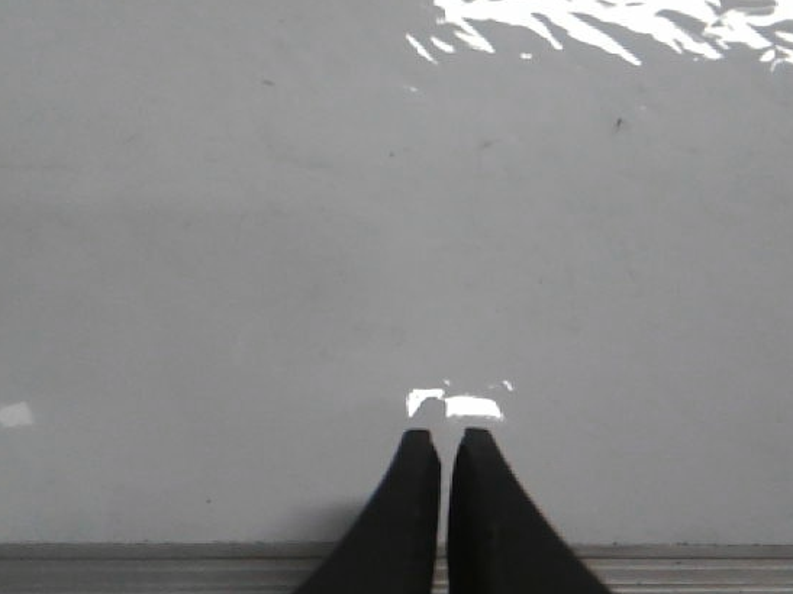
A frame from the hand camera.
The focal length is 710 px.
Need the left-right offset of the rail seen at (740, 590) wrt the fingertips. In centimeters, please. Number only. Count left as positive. -6.0
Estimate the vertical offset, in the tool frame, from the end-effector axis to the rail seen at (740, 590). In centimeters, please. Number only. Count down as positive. 4.0
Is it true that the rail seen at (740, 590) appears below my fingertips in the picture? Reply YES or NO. YES
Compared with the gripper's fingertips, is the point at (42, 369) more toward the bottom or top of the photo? top
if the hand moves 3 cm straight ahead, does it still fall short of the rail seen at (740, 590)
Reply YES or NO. NO
